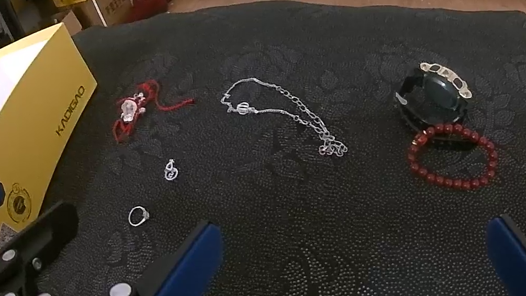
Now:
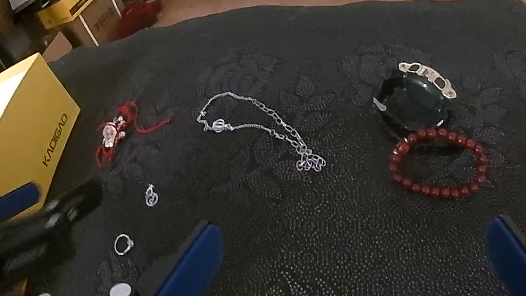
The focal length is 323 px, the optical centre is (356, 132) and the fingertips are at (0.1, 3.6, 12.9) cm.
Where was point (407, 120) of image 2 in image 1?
[426, 116]
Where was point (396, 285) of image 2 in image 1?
[410, 266]
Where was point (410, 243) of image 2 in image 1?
[425, 228]
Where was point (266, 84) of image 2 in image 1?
[290, 75]
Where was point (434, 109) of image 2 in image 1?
[450, 109]
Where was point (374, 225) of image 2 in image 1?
[392, 209]
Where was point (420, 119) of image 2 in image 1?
[437, 115]
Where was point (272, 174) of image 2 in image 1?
[295, 157]
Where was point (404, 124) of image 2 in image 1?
[423, 119]
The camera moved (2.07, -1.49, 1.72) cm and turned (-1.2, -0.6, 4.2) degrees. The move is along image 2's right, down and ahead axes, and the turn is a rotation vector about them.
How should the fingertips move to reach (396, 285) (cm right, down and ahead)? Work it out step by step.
Match in image 1: (410, 266)
Lens distortion: too large to triangulate
Estimated depth ≈ 19.6 cm
Right of the camera ≈ 2.7 cm
Down from the camera ≈ 10.2 cm
Offset = (right, down, depth) − fingertips = (2.7, 10.2, 19.6) − (0.1, 3.6, 12.9) = (2.6, 6.6, 6.7) cm
Between the fingers? no
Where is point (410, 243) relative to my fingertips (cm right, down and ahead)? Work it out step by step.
Match in image 1: (425, 228)
Lens distortion: too large to triangulate
Estimated depth ≈ 21.3 cm
Right of the camera ≈ 3.8 cm
Down from the camera ≈ 7.7 cm
Offset = (right, down, depth) − fingertips = (3.8, 7.7, 21.3) − (0.1, 3.6, 12.9) = (3.7, 4.1, 8.4) cm
Between the fingers? no
